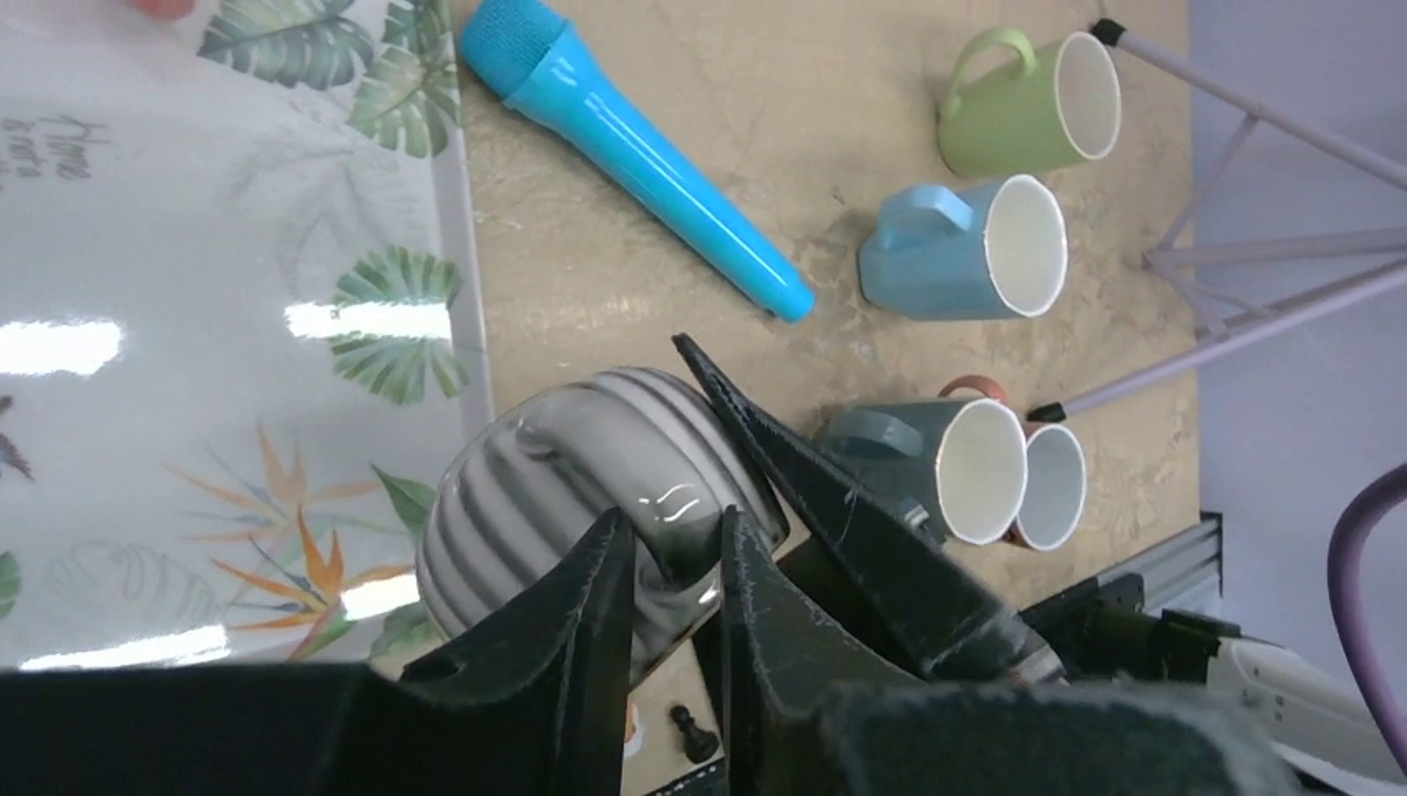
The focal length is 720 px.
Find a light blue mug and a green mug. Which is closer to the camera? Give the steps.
Light blue mug: at (971, 249), depth ≈ 39.8 cm
Green mug: at (1029, 108), depth ≈ 45.8 cm
Depths: 39.8 < 45.8
Closer: light blue mug
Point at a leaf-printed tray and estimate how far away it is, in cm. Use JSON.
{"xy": [183, 332], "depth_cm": 27.5}
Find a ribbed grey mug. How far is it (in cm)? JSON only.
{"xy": [564, 481], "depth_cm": 16.8}
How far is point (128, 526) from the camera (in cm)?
26.9
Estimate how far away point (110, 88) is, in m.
0.260
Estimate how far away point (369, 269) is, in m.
0.313
